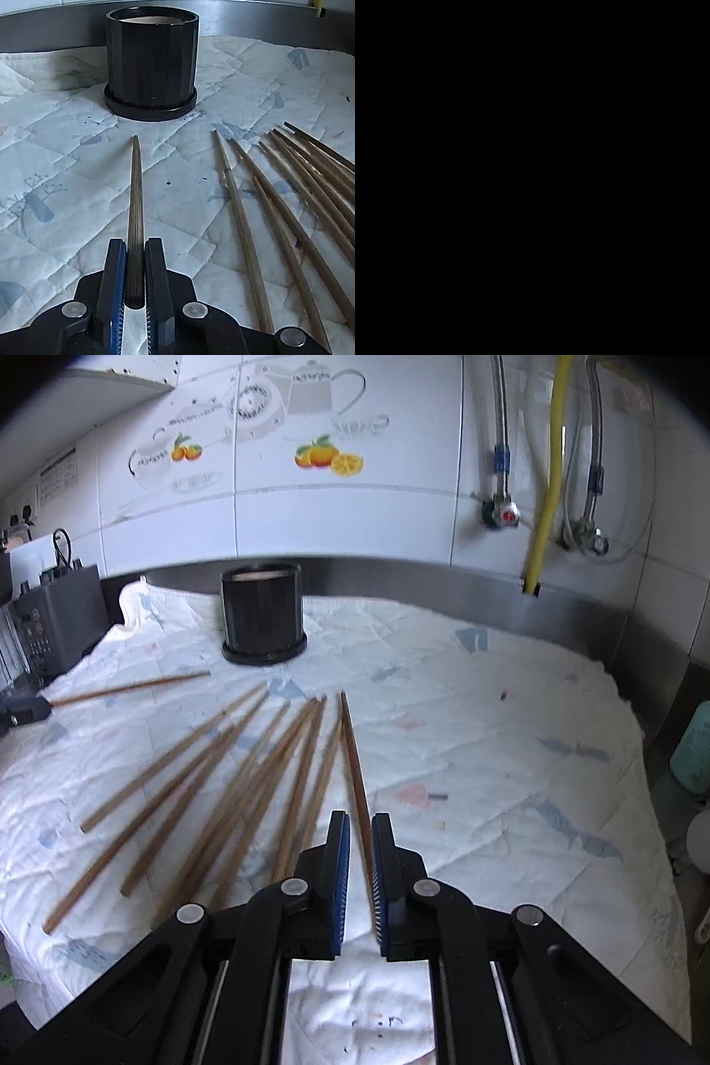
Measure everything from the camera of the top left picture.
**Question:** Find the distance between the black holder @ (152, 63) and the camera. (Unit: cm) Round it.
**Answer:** 31 centimetres or so.

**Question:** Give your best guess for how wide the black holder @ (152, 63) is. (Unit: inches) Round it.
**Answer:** Somewhere near 4 inches.

